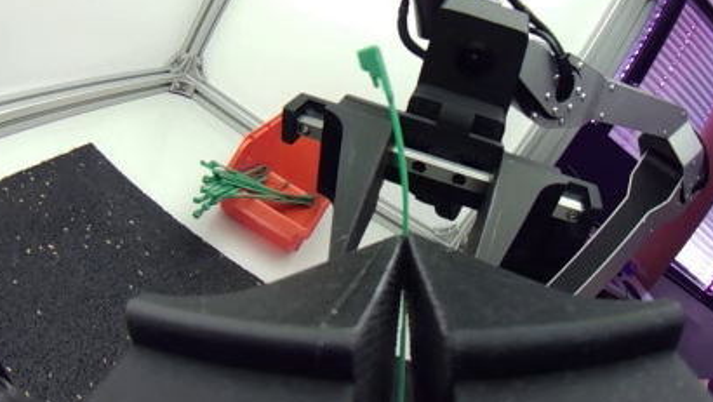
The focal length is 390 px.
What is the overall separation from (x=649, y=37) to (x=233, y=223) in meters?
2.780

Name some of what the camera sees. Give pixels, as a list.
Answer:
- tie (402, 169)
- red box (280, 202)

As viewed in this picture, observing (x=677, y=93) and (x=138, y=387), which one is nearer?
(x=138, y=387)

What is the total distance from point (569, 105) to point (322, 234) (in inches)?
19.43

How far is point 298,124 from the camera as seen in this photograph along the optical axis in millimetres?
194

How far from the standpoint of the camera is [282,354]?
0.132 feet

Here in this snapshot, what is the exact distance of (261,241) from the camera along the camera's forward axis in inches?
22.28

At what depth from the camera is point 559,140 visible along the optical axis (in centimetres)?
69.5

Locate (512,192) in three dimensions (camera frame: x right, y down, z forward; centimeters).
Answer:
(6.2, -0.2, 15.0)

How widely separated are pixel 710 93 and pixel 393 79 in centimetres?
272.7

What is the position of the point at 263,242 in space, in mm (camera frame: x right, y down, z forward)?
(-135, 63, 562)

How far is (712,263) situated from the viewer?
2247mm

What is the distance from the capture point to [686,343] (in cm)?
184.0

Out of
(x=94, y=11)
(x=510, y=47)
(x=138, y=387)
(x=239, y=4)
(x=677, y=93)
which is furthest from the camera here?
(x=677, y=93)

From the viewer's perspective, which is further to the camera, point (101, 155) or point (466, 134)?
point (101, 155)

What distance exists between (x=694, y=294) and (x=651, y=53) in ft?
6.794

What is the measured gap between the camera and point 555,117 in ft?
0.798

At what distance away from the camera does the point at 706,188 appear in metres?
1.591
